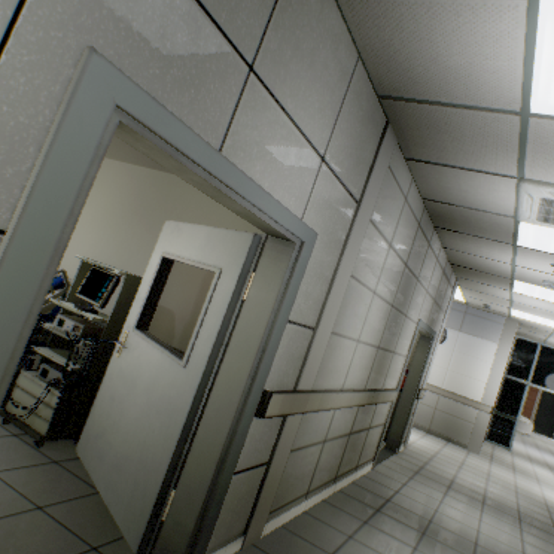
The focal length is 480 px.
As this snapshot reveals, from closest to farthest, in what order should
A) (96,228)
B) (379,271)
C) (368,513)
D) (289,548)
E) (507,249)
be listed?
1. (289,548)
2. (379,271)
3. (368,513)
4. (96,228)
5. (507,249)

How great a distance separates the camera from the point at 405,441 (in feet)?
28.1

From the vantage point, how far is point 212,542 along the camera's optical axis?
304 centimetres

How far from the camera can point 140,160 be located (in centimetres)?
526

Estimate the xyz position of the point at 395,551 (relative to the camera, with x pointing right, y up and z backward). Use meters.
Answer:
(1.05, -2.40, -4.17)

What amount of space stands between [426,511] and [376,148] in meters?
4.34

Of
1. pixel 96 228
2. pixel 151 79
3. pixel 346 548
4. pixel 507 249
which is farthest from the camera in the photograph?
pixel 507 249

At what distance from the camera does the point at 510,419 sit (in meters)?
13.6

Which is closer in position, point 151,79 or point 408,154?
point 151,79

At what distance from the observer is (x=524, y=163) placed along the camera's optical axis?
11.2 feet

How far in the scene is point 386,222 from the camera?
4.26m

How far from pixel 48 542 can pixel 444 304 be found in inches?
280

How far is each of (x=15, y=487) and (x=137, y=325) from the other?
1310 mm

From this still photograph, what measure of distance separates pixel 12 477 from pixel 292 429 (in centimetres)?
192

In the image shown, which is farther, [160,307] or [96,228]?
[96,228]

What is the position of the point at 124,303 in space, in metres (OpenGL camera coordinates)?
(-1.28, -0.22, -4.20)

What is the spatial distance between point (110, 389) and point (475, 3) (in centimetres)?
357

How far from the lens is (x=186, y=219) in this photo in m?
4.81

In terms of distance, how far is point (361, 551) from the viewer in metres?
3.96

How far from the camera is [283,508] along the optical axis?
398 cm

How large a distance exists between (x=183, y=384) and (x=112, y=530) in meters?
1.02

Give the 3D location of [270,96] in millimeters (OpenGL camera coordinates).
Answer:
(-23, 863, -2253)

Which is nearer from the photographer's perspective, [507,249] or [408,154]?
[408,154]
